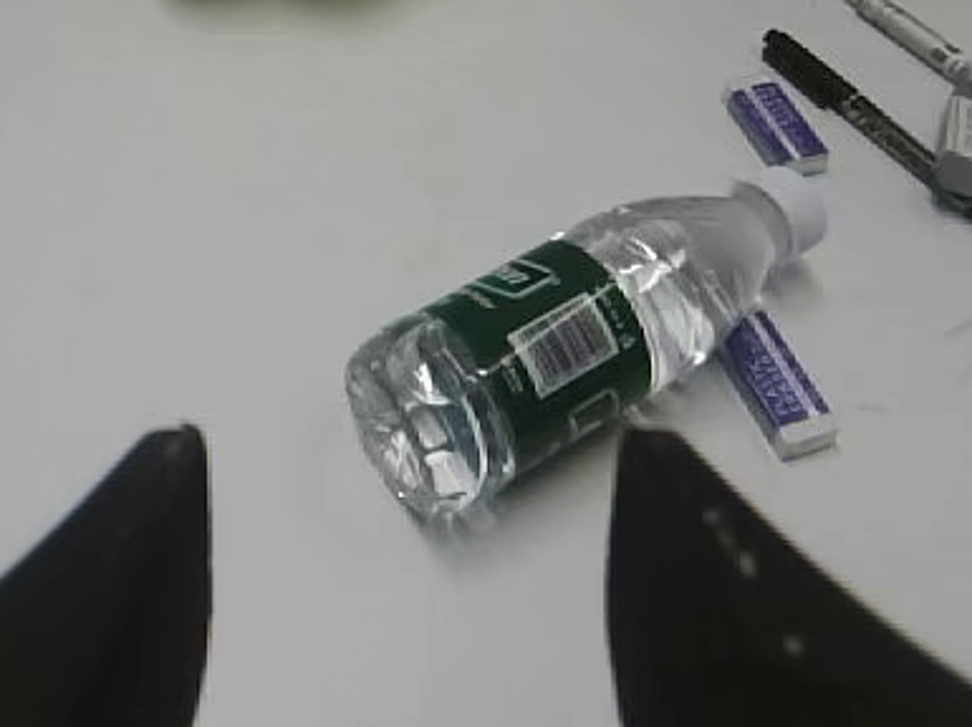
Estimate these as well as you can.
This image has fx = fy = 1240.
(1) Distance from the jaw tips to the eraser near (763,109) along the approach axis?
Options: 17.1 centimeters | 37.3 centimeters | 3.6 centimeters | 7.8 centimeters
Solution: 37.3 centimeters
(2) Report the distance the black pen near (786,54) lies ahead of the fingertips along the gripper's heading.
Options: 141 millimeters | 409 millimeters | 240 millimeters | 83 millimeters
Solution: 409 millimeters
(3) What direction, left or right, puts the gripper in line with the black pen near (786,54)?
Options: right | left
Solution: right
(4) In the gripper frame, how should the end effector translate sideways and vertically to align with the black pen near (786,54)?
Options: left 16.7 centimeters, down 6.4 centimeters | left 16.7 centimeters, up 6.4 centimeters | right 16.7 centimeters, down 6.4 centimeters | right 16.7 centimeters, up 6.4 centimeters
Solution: right 16.7 centimeters, down 6.4 centimeters
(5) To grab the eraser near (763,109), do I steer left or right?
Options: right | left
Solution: right
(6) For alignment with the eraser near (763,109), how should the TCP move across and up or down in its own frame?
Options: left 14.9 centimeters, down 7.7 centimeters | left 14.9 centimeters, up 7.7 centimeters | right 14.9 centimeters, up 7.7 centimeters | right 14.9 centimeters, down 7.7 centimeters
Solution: right 14.9 centimeters, down 7.7 centimeters
